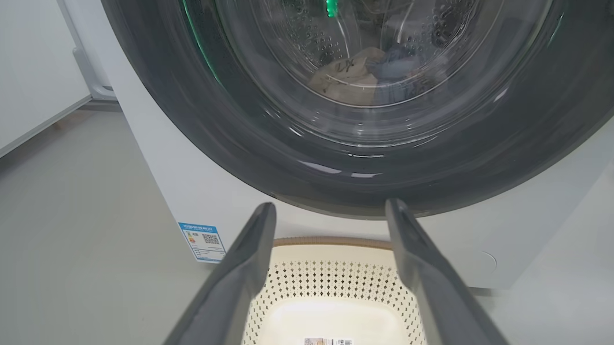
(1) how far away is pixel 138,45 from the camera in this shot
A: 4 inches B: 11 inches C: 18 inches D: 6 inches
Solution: B
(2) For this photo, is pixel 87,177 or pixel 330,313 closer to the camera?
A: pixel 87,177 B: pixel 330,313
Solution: B
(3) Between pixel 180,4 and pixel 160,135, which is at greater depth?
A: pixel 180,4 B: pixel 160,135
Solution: B
